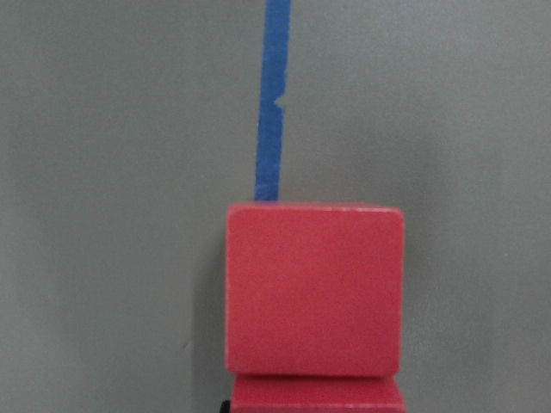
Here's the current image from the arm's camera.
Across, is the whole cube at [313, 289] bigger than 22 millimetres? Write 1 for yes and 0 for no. 1
